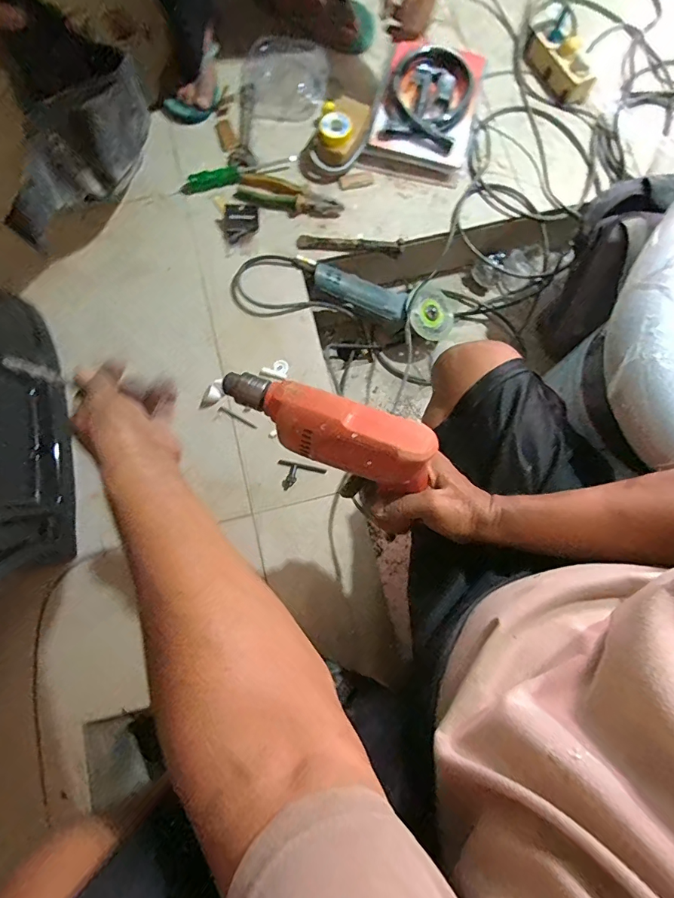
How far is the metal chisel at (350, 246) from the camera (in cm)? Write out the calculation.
Edge pixels: (295, 243), (402, 248)
Physical size parallel to the image plane ≈ 18.5 cm
Apparent size = sqrt((402 - 295)^2 + (248 - 243)^2) = 107 px
Focal length ≈ 430 px
Depth = focal length * physical size / apparent size = 430 * 18.5 / 107 = 74.3 cm
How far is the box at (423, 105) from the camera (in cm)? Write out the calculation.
Edge pixels: (442, 46), (409, 177)
Physical size parallel to the image plane ≈ 24.8 cm
Apparent size = sqrt((442 - 409)^2 + (177 - 46)^2) = 135 px
Depth = focal length * physical size / apparent size = 430 * 24.8 / 135 = 79.0 cm
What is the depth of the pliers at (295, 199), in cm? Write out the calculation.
Edge pixels: (238, 185), (342, 211)
Physical size parallel to the image plane ≈ 18.8 cm
Apparent size = sqrt((342 - 238)^2 + (211 - 185)^2) = 107 px
Depth = focal length * physical size / apparent size = 430 * 18.8 / 107 = 75.6 cm
